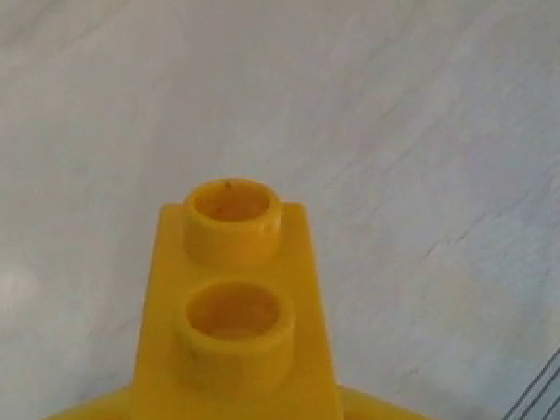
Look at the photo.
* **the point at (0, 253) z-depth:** 211 millimetres.
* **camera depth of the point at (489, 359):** 488 millimetres.
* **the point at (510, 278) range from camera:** 479 millimetres.
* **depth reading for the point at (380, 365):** 388 millimetres.
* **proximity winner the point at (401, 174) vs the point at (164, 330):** The point at (164, 330).
